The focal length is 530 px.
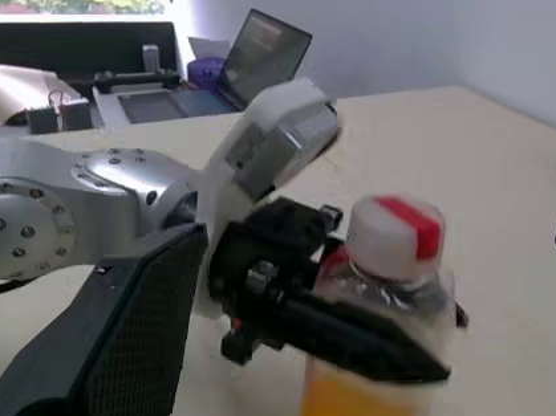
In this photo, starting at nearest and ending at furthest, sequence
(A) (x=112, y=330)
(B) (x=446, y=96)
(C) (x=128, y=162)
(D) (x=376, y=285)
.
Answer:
(A) (x=112, y=330), (D) (x=376, y=285), (C) (x=128, y=162), (B) (x=446, y=96)

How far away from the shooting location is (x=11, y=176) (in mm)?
244

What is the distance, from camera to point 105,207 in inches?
10.02

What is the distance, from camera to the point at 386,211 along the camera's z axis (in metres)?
0.194

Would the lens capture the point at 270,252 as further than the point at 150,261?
Yes

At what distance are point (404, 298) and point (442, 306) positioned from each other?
0.71 inches

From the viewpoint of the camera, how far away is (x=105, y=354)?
0.211 feet

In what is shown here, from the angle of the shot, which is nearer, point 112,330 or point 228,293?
point 112,330

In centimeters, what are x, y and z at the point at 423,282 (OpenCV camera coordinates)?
(5.6, 2.9, 19.7)

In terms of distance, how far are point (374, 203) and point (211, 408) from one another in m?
0.183

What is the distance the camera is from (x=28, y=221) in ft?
0.815

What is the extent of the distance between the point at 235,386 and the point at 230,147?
7.02 inches

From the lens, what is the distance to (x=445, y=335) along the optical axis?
201 millimetres

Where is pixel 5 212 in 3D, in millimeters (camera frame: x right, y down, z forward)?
(-120, 2, 244)

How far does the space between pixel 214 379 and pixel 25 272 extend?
132 millimetres

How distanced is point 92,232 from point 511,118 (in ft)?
2.275

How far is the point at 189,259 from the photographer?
95 millimetres

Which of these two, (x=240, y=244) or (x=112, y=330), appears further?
(x=240, y=244)

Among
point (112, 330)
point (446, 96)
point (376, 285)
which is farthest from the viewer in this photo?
point (446, 96)

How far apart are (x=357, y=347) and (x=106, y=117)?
1199mm

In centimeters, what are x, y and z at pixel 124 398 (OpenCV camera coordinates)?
(-1.9, 2.4, 6.9)

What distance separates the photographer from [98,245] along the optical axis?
0.864 ft

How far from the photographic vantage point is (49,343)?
0.215 feet
